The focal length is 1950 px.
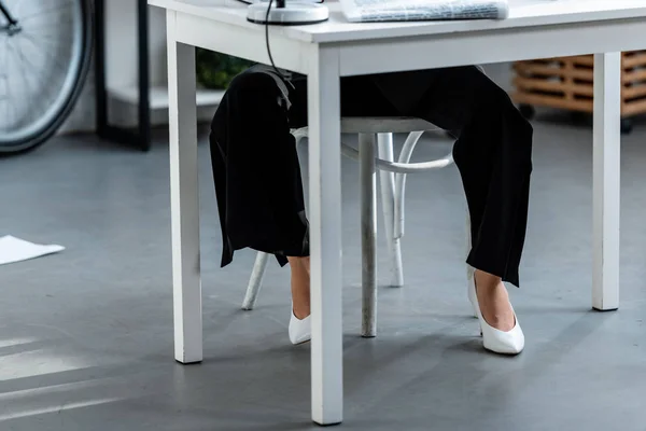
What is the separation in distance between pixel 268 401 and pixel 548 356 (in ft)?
1.96

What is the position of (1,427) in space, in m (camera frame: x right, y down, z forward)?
(-0.51, 0.34, 3.09)

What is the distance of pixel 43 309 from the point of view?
4027 mm

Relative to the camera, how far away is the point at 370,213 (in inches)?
141

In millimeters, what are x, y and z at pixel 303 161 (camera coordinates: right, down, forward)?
(-62, -169, 6045)

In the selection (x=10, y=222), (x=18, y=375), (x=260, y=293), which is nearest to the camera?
(x=18, y=375)

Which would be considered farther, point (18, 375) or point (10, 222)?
point (10, 222)

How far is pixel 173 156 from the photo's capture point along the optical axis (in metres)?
3.42

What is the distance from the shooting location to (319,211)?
2939 millimetres

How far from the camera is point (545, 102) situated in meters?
7.02

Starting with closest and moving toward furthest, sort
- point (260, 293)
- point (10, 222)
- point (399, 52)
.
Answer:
point (399, 52) < point (260, 293) < point (10, 222)

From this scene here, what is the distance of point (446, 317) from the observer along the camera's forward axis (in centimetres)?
391

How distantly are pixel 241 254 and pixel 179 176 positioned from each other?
1.26 meters

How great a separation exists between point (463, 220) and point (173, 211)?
176 cm

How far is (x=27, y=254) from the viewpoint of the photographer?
4.64 meters

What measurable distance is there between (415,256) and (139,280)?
26.6 inches

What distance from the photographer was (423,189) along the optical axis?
5.60 m

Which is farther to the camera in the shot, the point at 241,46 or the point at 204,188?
the point at 204,188

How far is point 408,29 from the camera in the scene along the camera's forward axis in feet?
9.39

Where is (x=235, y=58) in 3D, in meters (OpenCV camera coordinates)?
(-0.30, -0.54, 6.69)

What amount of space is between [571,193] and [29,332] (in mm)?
2121

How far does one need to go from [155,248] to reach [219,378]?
135 centimetres

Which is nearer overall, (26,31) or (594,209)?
(594,209)
